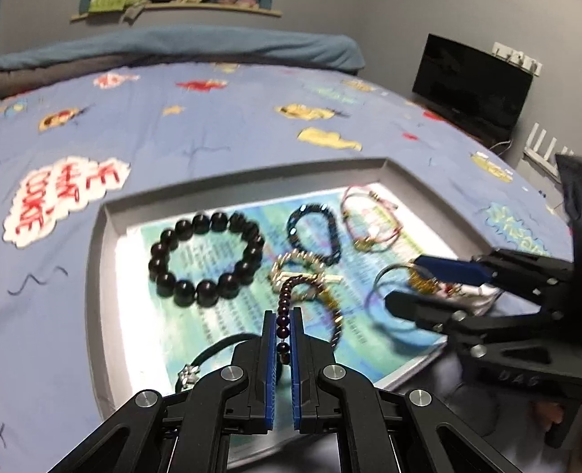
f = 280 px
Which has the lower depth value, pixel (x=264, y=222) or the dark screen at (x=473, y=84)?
That's pixel (x=264, y=222).
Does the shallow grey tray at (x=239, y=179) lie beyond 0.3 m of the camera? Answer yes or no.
No.
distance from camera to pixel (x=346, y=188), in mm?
About 288 mm from the camera.
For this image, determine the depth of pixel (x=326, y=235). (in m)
0.233 m or so.
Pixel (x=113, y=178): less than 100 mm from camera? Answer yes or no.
No.
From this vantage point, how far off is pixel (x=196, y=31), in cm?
80.7 cm.
